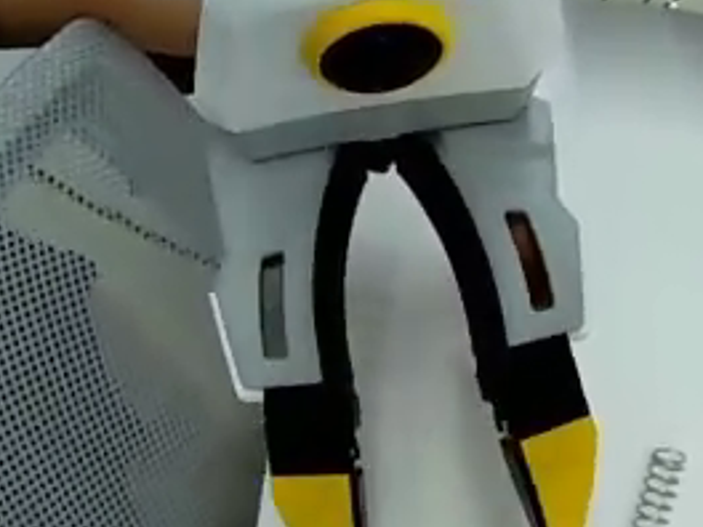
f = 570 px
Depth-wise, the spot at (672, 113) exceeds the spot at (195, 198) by 51 mm.
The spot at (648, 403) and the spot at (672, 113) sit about 213 mm from each other.
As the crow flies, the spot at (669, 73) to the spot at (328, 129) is 341 mm.
